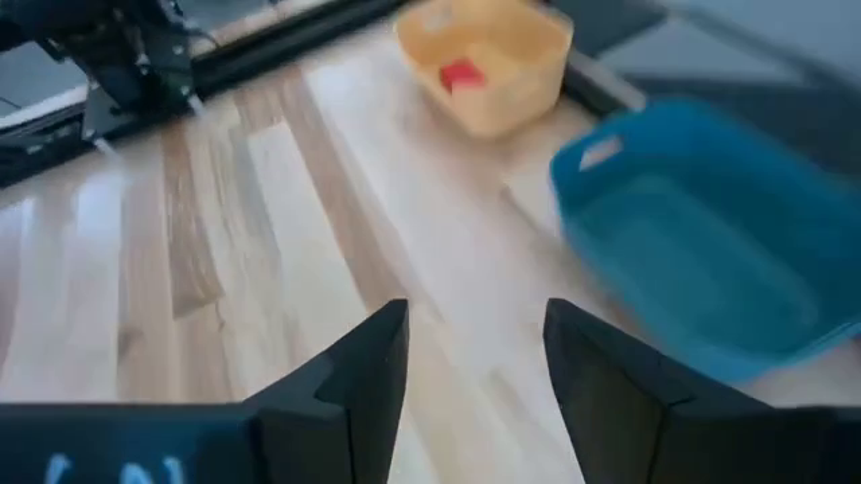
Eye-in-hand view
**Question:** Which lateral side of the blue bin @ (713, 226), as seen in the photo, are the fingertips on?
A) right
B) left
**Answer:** B

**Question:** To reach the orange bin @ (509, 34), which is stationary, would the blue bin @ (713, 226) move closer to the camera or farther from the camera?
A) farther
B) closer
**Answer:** A

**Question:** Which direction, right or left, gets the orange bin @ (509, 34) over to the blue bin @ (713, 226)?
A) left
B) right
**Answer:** B

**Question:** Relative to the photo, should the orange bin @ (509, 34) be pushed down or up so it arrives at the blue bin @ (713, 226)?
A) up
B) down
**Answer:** B

